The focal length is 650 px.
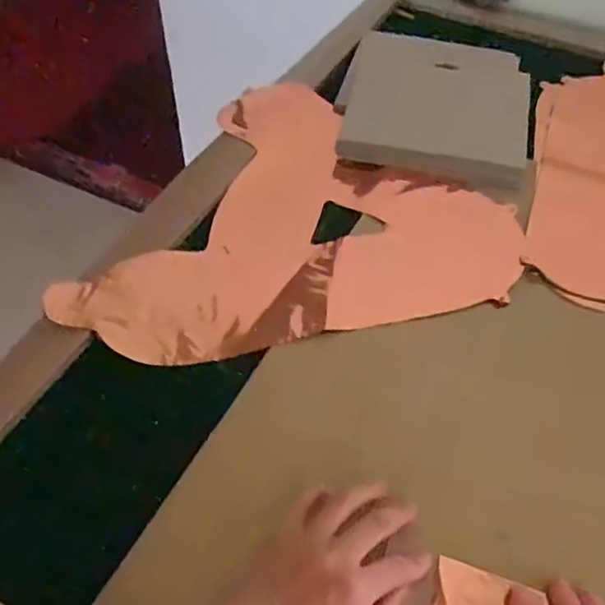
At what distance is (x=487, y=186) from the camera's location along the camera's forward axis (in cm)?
65.7

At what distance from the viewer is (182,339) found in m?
0.542

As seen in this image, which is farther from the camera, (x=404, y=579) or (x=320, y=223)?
(x=320, y=223)

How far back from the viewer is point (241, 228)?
62.2 cm

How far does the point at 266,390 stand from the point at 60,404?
164 mm

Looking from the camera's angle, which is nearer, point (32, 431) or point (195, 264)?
point (32, 431)

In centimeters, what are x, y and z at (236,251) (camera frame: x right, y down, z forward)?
(-6.2, -4.7, 60.1)

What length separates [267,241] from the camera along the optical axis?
0.612 meters

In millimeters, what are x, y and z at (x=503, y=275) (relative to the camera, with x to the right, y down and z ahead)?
(182, -24, 586)

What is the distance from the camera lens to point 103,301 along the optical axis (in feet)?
1.828

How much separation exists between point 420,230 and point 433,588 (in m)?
0.323

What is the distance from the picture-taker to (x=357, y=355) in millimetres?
530

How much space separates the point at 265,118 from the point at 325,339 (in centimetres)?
31.6

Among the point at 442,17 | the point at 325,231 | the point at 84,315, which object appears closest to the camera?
the point at 84,315

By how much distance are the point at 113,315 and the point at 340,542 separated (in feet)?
0.909

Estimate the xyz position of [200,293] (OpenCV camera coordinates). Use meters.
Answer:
(-0.089, -0.008, 0.569)

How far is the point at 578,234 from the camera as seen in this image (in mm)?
619

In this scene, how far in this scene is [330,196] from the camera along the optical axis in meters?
0.662

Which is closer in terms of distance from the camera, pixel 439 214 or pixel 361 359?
pixel 361 359

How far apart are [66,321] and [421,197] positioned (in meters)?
0.358

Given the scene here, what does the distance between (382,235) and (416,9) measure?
0.430 metres

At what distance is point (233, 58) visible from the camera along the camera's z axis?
0.810 metres

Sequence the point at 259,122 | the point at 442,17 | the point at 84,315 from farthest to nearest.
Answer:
the point at 442,17
the point at 259,122
the point at 84,315
